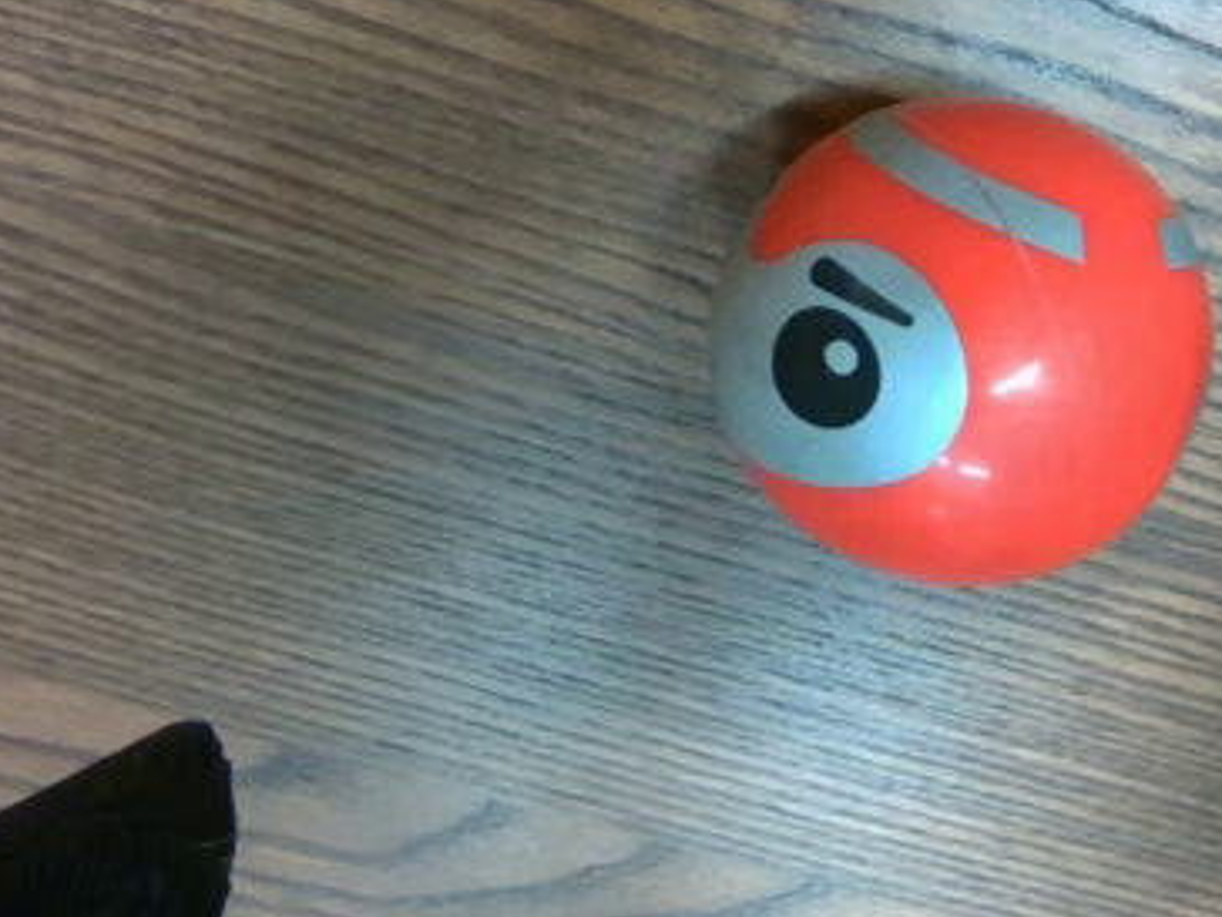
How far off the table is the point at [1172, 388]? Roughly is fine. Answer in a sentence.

Relative to the table, the height of the point at [1172, 388] is 5cm.

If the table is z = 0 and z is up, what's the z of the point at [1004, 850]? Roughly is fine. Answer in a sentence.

Relative to the table, the height of the point at [1004, 850] is 0cm.

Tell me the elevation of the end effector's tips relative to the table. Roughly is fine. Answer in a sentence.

To bring its tips level with the table, the hand must descend 8cm.

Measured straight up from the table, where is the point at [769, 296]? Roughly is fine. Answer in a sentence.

Relative to the table, the height of the point at [769, 296] is 4cm.

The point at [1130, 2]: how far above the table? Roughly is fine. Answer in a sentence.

Relative to the table, the height of the point at [1130, 2] is 0cm.

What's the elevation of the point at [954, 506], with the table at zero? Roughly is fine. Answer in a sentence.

Measured up from the table, the point at [954, 506] is at 6cm.

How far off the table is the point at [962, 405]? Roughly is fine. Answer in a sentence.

The point at [962, 405] is 6cm above the table.

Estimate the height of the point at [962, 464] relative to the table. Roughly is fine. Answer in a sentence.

The point at [962, 464] is 6cm above the table.

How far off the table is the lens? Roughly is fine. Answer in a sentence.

The lens's height over the table is 16cm.

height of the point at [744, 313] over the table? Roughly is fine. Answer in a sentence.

The point at [744, 313] is 4cm above the table.

